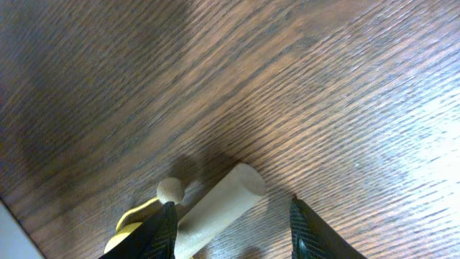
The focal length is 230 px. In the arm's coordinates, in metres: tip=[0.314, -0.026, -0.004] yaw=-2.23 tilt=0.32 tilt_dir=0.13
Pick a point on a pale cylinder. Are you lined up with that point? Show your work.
Pale cylinder: at (233, 196)
Going straight down, the gripper lands at: (227, 214)
Offset right in the picture ~ 0.004 m
Offset up in the picture ~ 0.013 m
Picture right, in the arm's axes = (cos(yaw), sin(yaw)) = (cos(-2.23), sin(-2.23)) = (-0.612, -0.790)
Picture up, in the arm's axes = (-sin(yaw), cos(yaw)) = (0.790, -0.612)
Move = offset right * picture right + offset up * picture up = 0.004 * (-0.612, -0.790) + 0.013 * (0.790, -0.612) = (0.008, -0.011) m
Goal = tip + move = (0.314, -0.026) + (0.008, -0.011) = (0.322, -0.037) m
Length of the move = sqrt(0.008**2 + (-0.011)**2) = 0.014 m
Lined up (within 0.02 m)? 0.014 < 0.02, so yes
